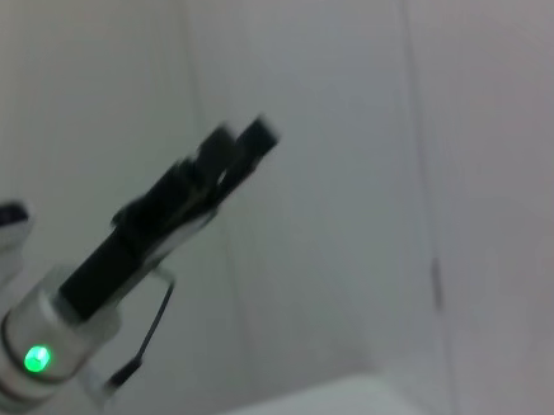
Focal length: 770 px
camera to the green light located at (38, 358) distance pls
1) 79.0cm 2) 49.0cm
2
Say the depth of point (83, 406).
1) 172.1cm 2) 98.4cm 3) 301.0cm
2
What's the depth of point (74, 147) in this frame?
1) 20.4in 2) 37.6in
2
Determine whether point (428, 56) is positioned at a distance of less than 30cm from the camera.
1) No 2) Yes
1
